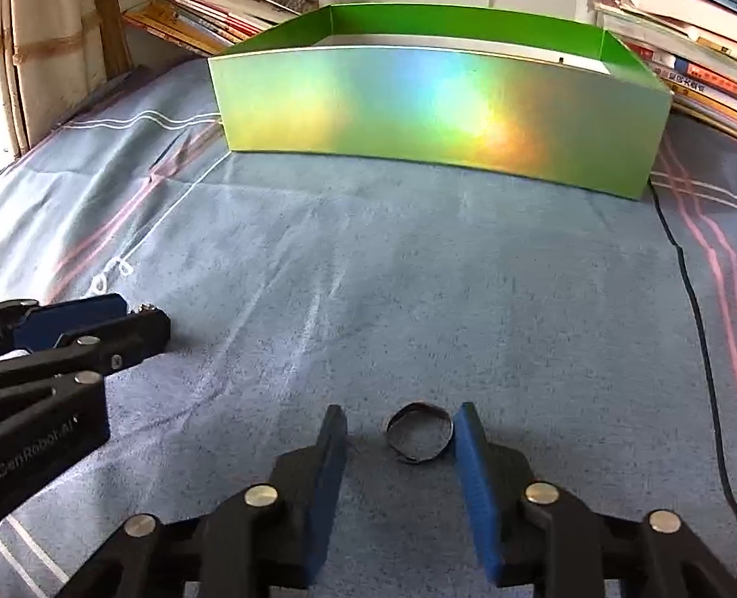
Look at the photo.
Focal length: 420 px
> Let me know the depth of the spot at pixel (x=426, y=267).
Estimated at 0.178m.
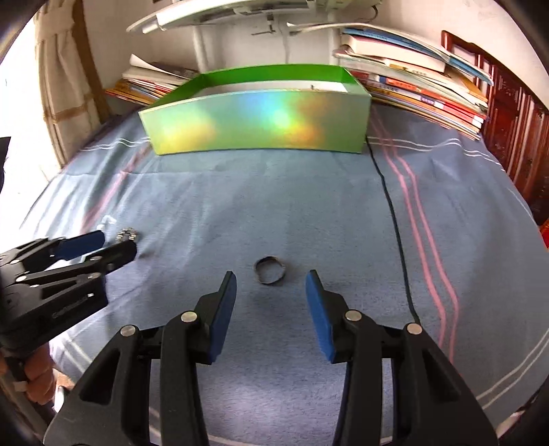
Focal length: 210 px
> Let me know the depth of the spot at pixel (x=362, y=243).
Estimated at 0.147m.
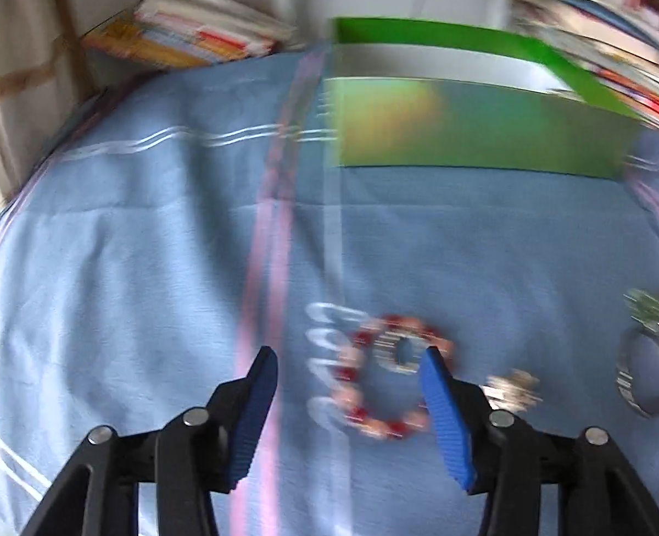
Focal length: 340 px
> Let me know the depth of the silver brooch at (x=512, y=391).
Estimated at 0.136m.
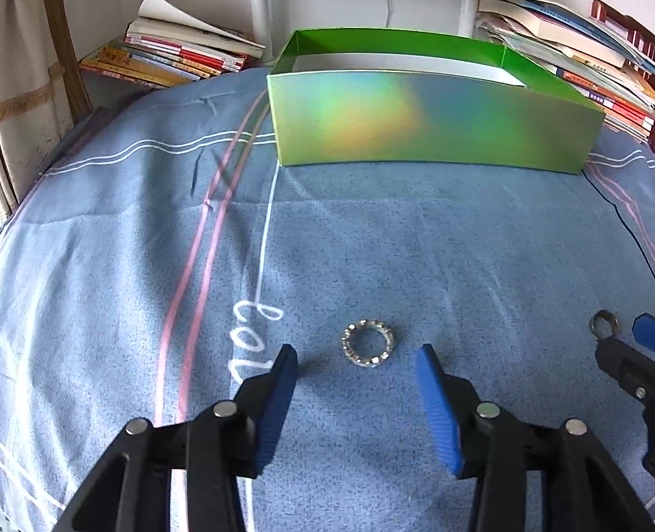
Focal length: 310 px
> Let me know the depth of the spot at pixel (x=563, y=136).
Estimated at 0.182m.
